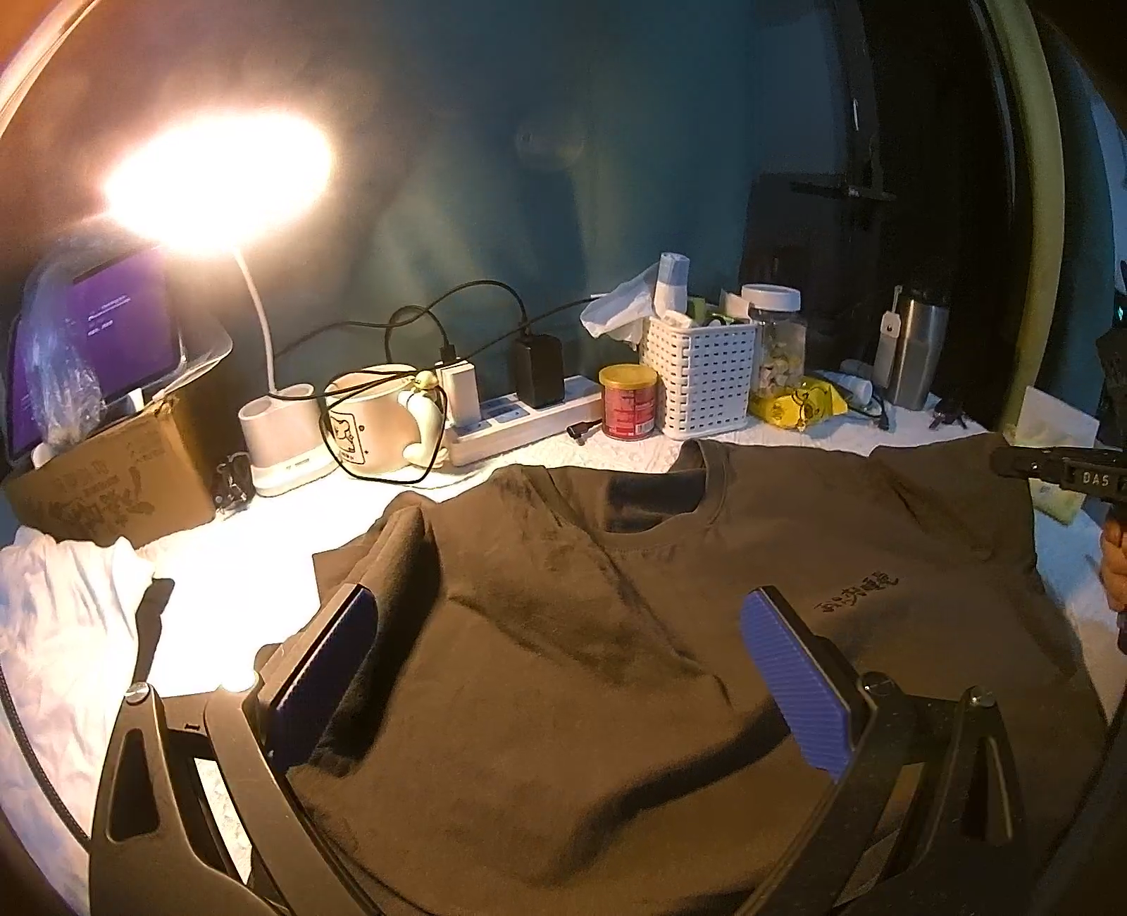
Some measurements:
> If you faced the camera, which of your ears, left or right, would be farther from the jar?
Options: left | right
right
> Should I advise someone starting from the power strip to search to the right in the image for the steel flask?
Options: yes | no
yes
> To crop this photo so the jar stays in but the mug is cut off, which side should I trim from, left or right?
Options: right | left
left
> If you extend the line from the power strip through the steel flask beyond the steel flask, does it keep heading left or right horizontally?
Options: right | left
right
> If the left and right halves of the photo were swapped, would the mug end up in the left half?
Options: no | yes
no
